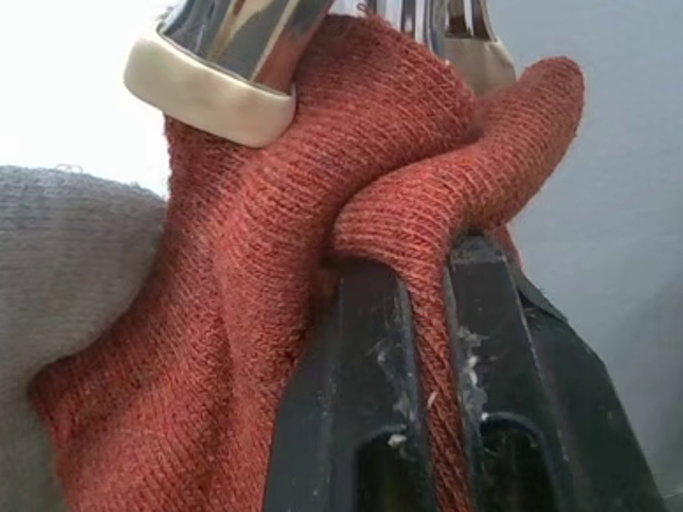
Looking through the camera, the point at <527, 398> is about 66 millimetres away.
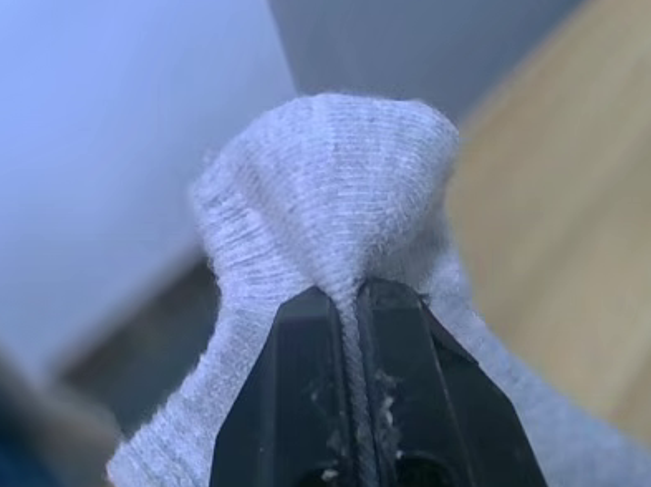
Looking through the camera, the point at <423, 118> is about 121 millimetres away.
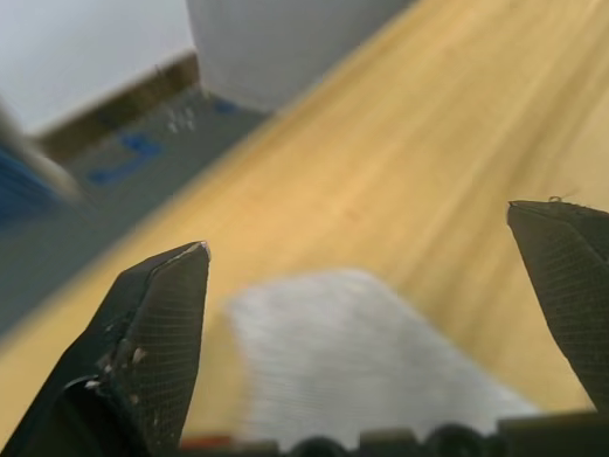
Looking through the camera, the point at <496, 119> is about 271 millimetres away.
